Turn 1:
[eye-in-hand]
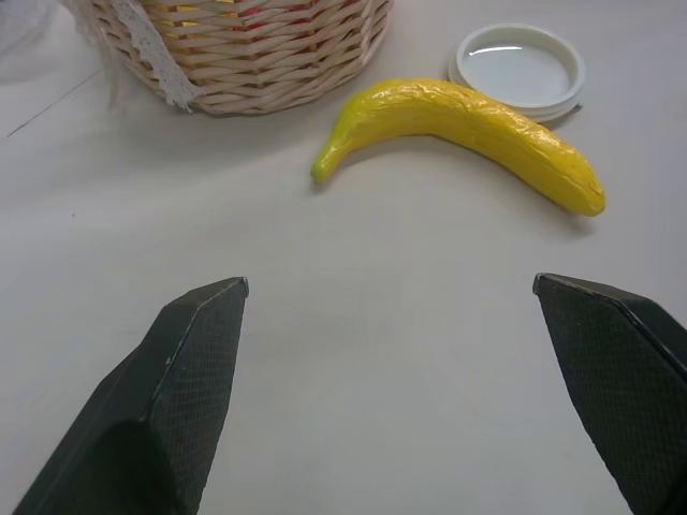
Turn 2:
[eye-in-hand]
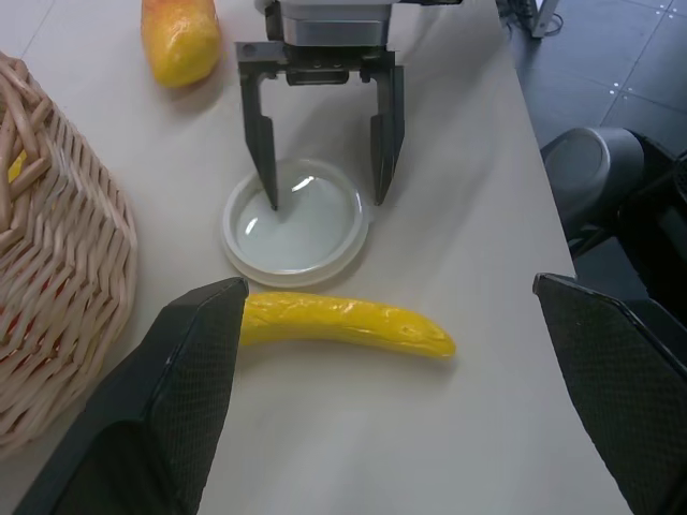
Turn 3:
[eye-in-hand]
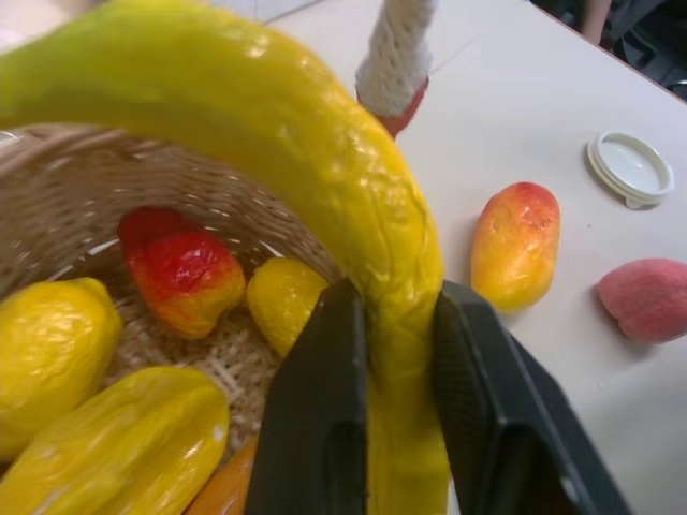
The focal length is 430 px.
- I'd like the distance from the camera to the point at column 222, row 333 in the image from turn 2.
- The point at column 222, row 333 in the image from turn 2 sits 8.5 cm from the camera.
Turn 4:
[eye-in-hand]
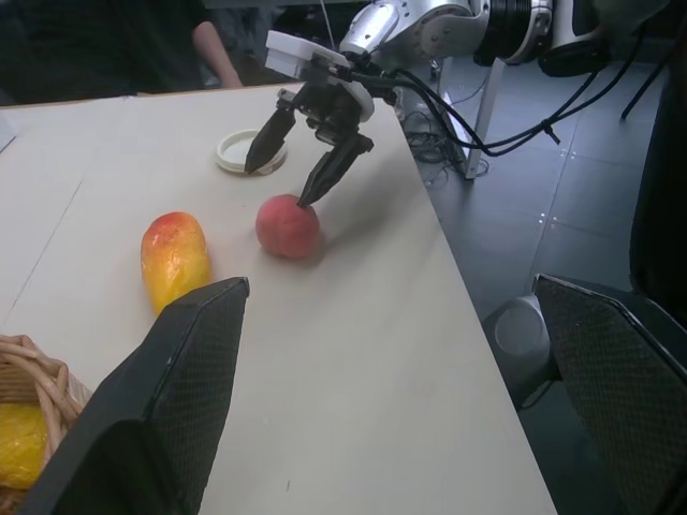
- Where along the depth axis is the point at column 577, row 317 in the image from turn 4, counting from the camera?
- The depth at the point at column 577, row 317 in the image from turn 4 is 8.3 cm.
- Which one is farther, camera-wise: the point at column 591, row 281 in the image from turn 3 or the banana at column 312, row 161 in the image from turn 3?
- Between the banana at column 312, row 161 in the image from turn 3 and the point at column 591, row 281 in the image from turn 3, the one that lies farther from the camera is the point at column 591, row 281 in the image from turn 3.
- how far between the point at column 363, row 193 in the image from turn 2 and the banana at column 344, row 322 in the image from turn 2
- The banana at column 344, row 322 in the image from turn 2 lies at a distance from the point at column 363, row 193 in the image from turn 2 of about 9.5 cm.
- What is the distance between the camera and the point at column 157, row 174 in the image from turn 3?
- From the look of it, the point at column 157, row 174 in the image from turn 3 is 20.8 cm from the camera.
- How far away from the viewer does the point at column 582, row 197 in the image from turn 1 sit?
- Relative to the camera, the point at column 582, row 197 in the image from turn 1 sits at a depth of 20.7 cm.
